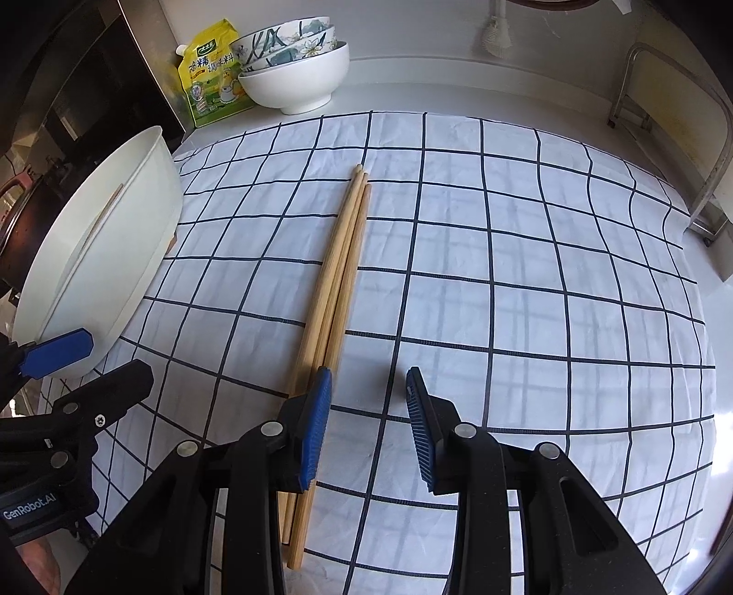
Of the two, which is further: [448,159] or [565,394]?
[448,159]

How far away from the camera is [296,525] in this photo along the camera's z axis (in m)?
0.100

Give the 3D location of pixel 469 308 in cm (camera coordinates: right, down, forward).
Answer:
(5.3, -0.2, 13.9)

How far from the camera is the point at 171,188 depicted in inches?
7.09

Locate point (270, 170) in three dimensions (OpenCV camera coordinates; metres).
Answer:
(-0.084, -0.122, 0.212)

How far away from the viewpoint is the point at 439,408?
9.0 cm

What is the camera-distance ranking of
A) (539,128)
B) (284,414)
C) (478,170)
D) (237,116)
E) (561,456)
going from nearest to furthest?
(561,456), (284,414), (478,170), (539,128), (237,116)

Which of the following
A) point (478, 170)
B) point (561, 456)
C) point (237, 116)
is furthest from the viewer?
point (237, 116)

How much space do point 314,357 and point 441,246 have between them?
0.310 feet

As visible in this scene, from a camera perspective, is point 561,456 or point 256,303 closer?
point 561,456

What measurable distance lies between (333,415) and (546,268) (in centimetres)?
14.4

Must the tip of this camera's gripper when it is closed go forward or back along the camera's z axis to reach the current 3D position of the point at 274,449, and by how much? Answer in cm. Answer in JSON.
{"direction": "back", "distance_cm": 5.9}

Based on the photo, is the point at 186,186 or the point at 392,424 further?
the point at 186,186

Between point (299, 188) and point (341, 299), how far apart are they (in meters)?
0.109

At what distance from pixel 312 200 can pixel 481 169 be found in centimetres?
12.9

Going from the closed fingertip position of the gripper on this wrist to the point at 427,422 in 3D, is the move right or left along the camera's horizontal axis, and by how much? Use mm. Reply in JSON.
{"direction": "right", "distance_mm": 18}

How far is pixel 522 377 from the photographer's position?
120 millimetres

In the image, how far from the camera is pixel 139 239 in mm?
147

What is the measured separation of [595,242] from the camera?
5.67 inches

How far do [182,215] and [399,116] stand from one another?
0.216m

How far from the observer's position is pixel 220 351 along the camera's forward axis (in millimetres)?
146

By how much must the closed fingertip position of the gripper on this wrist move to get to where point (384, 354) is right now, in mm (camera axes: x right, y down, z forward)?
(7, -16, 6)

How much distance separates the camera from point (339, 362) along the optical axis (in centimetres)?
13.6

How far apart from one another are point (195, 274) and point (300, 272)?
0.087 metres

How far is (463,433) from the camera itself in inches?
2.93

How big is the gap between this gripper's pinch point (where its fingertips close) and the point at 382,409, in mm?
11

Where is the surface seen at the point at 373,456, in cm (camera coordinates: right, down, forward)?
(0.3, 6.5, 11.5)
